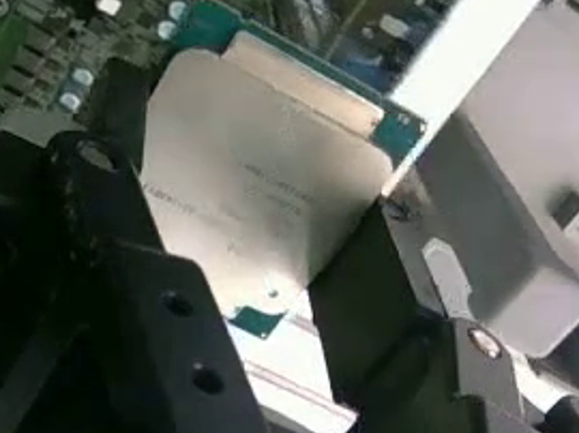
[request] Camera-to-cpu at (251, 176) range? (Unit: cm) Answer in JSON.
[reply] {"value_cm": 14.3}
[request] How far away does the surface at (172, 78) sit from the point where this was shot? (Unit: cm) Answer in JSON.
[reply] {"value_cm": 13.3}
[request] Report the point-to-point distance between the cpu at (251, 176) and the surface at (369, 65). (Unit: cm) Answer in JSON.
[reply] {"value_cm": 11.1}
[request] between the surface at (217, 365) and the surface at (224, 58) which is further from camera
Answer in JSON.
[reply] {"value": "surface at (224, 58)"}
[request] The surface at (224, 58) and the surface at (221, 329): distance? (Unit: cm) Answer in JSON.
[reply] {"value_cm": 6.0}
